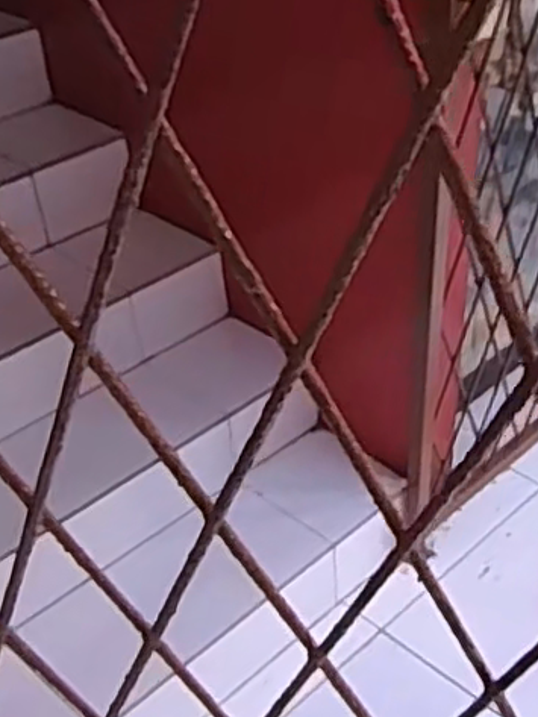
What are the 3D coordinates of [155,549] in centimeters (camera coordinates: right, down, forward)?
(-22.6, 38.1, 180.9)

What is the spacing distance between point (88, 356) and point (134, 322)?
1.584 m

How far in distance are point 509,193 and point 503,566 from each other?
0.828 m

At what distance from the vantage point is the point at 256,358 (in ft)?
6.771

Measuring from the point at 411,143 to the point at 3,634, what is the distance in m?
0.486

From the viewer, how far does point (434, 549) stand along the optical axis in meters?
2.131

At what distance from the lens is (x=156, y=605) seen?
183.9 centimetres

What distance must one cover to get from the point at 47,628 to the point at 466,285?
3.343 ft

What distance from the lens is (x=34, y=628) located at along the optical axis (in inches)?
66.29

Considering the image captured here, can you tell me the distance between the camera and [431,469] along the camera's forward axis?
6.338 ft

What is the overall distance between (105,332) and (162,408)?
21.1 centimetres

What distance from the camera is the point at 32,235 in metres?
2.244

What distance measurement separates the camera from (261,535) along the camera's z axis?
6.854ft

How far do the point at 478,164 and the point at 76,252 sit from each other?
1073 mm

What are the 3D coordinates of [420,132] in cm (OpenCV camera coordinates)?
(6.2, -9.0, 39.1)

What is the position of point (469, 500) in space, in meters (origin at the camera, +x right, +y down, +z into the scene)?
(0.484, 0.346, 2.190)

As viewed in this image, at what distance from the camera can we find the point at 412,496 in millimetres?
1957

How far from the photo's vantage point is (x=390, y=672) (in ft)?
6.163
